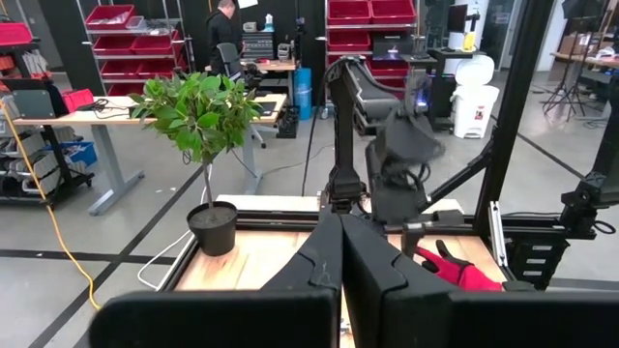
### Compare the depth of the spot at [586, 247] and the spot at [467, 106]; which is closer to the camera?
The spot at [586, 247] sits closer.

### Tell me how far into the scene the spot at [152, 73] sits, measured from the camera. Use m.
I'd say 4.55 metres.

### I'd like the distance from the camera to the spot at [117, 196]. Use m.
Roughly 2.69 metres.

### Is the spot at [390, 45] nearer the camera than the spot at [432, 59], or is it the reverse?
The spot at [432, 59] is closer.

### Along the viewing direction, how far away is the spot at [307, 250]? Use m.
It's 0.08 metres away.

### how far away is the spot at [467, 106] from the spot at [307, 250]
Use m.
Estimated: 4.19 metres.

